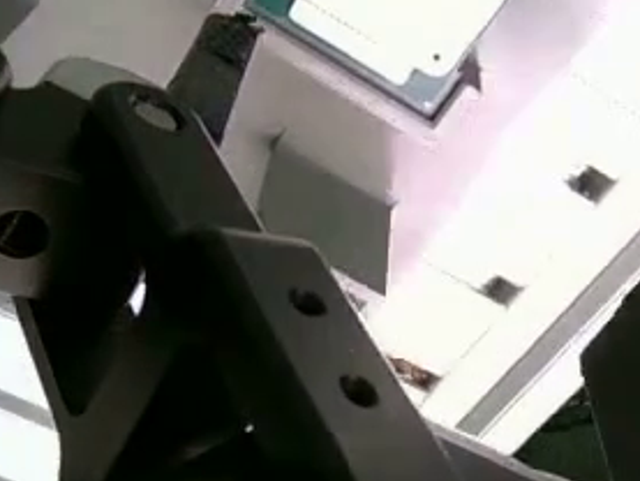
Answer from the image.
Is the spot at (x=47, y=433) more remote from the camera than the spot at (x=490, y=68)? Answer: yes
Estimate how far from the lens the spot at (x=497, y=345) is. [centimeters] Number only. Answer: 26.6
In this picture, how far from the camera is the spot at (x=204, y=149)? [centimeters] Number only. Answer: 11.4
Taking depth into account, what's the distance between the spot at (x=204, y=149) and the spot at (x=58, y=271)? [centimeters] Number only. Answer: 2.3
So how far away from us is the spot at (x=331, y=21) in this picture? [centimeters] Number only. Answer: 19.8
